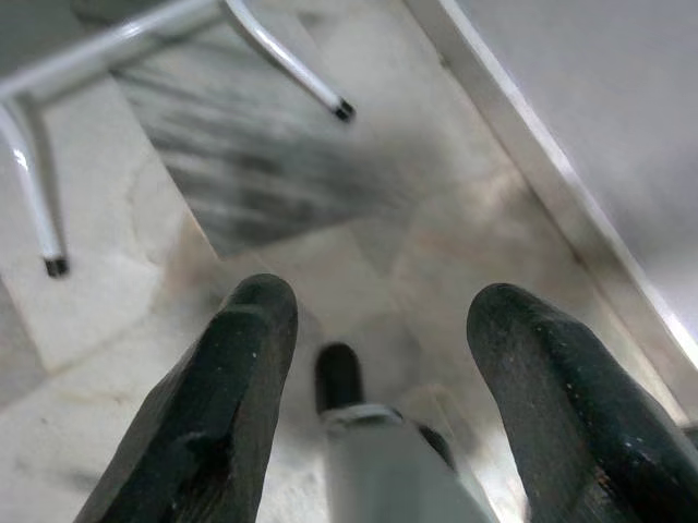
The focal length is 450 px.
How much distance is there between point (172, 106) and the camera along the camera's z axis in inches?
27.39

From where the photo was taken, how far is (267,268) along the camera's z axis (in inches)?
26.14

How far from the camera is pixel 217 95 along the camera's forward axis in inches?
27.64

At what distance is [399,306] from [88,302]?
459 mm

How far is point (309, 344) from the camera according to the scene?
65.0cm

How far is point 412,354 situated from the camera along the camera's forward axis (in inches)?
25.70

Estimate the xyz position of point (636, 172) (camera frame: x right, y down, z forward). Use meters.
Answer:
(0.365, -0.113, 0.567)

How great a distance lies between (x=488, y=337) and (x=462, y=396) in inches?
23.56

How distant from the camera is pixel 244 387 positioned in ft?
0.20

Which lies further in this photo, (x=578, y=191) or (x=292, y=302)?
(x=578, y=191)

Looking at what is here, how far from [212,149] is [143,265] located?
0.21m

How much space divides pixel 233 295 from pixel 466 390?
0.62 m

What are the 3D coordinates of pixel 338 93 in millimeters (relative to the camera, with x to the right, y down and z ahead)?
(-24, -272, 718)

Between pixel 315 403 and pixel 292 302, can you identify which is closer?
pixel 292 302

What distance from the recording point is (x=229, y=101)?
0.70m

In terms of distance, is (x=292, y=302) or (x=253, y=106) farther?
(x=253, y=106)

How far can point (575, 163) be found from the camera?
65.9cm

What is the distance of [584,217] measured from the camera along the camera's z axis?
2.229 feet

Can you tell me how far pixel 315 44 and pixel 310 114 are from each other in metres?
0.12

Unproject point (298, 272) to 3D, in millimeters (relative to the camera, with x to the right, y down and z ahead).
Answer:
(-83, 19, 665)

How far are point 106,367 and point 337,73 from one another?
57.5 centimetres
